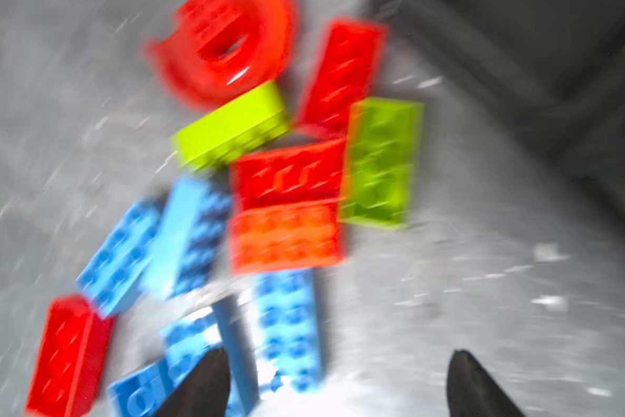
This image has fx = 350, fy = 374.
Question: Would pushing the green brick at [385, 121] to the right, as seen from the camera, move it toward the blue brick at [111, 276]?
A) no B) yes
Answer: A

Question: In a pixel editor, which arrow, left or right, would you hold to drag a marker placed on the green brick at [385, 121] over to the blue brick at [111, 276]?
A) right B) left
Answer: B

